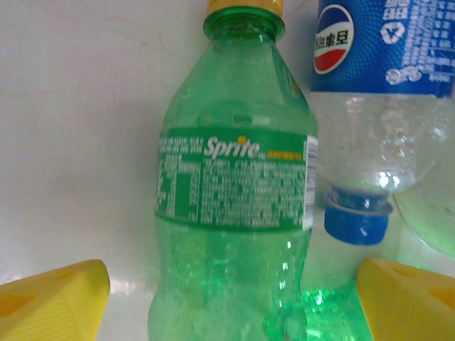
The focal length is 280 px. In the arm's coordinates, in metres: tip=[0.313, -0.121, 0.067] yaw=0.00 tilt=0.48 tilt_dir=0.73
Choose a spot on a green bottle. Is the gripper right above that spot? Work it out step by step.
Green bottle: pixel (239, 142)
Spot straight below the gripper: (232, 274)
Offset right in the image ≈ 0.001 m
Offset up in the image ≈ 0.044 m
Image right, in the arm's axes = (cos(yaw), sin(yaw)) = (cos(0.00), sin(0.00)) = (1.000, 0.000)
Image up, in the arm's axes = (-sin(yaw), cos(yaw)) = (0.000, 1.000)
Move = offset right × image right + offset up × image up = 0.001 × (1.000, 0.000) + 0.044 × (0.000, 1.000) = (0.001, 0.044) m
Goal = tip + move = (0.313, -0.121) + (0.001, 0.044) = (0.314, -0.077) m
Length of the move = √(0.001² + 0.044²) = 0.044 m
Lined up (within 0.02 m)? 0.044 ≥ 0.02, so no
